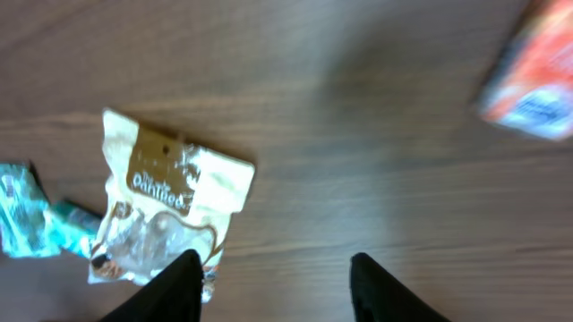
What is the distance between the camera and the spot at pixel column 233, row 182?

26.5 cm

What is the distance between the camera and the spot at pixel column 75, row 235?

33.4 cm

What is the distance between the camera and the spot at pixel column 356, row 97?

22.0 cm

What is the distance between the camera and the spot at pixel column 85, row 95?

27.5 cm

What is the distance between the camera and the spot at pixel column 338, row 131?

23.6 cm

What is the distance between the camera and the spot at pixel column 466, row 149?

22.0 cm

